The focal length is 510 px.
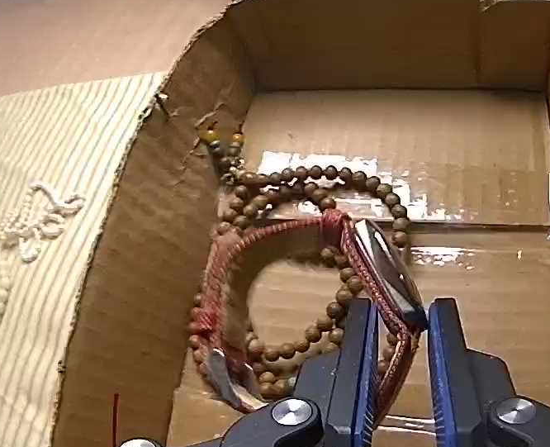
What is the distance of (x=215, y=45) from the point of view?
231mm

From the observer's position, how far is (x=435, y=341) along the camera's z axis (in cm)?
9.9

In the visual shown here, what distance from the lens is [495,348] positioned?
0.174 meters

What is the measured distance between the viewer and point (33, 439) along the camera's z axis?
230mm

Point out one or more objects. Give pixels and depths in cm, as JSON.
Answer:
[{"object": "watch", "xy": [386, 278], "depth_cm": 12.0}]

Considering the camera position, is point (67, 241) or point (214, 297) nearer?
point (214, 297)

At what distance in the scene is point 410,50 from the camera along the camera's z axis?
221 mm

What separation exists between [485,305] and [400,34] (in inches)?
4.96

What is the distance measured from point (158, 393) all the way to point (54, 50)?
1.050 ft

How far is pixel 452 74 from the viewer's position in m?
0.224

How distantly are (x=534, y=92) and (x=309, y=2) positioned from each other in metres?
0.116

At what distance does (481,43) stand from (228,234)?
143mm

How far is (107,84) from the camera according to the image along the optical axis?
0.330 meters

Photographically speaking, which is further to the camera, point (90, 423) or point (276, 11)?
point (276, 11)

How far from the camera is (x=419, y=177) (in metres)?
0.216

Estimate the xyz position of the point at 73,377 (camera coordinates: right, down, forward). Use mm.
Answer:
(-74, 54, 167)

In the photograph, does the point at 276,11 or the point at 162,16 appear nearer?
the point at 276,11

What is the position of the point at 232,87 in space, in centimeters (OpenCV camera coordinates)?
(-2.3, -6.7, 25.1)
